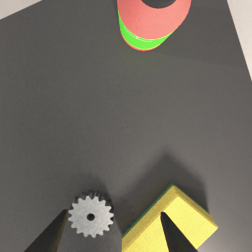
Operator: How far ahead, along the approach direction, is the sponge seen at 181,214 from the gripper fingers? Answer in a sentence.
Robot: To be level with the sponge seen at 181,214, the gripper must still advance 11.7 cm.
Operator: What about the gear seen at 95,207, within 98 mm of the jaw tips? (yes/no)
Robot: no
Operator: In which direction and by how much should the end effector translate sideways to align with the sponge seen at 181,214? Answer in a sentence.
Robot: To line the gripper up with the sponge seen at 181,214, it needs to move 7.4 cm to the right.
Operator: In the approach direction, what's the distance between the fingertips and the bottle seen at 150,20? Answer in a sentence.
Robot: The bottle seen at 150,20 lies ahead of the gripper tips, along the gripper axis, by 4.6 cm.
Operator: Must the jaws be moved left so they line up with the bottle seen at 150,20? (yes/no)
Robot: no
